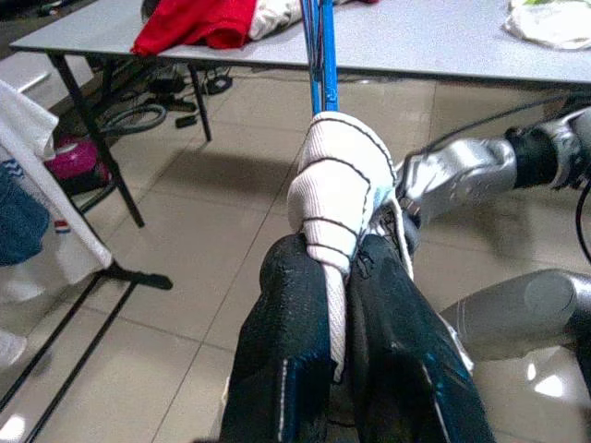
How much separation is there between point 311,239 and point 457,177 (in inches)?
11.98

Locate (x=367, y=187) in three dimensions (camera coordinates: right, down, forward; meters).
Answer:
(0.016, -0.008, 0.086)

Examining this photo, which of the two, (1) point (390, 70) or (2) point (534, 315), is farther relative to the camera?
(1) point (390, 70)

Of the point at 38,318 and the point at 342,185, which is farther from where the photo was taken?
the point at 38,318

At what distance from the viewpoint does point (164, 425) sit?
0.940 meters

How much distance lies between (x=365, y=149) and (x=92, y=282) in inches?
53.48

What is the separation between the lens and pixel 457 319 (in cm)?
52.3

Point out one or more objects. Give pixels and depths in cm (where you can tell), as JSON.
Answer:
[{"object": "grey table", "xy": [444, 46]}, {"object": "white fabric", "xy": [337, 184], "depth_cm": 8.3}]

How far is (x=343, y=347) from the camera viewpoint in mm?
70

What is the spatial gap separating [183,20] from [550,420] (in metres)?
1.256

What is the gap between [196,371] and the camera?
1.021m

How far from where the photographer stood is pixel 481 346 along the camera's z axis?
49.4 centimetres

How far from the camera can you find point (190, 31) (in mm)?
830

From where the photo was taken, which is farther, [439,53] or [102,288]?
[102,288]

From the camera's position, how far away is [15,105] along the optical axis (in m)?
0.737

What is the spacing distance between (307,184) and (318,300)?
0.028 metres

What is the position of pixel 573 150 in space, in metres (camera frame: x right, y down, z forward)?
(0.252, -0.068, 0.343)

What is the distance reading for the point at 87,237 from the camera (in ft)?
3.101
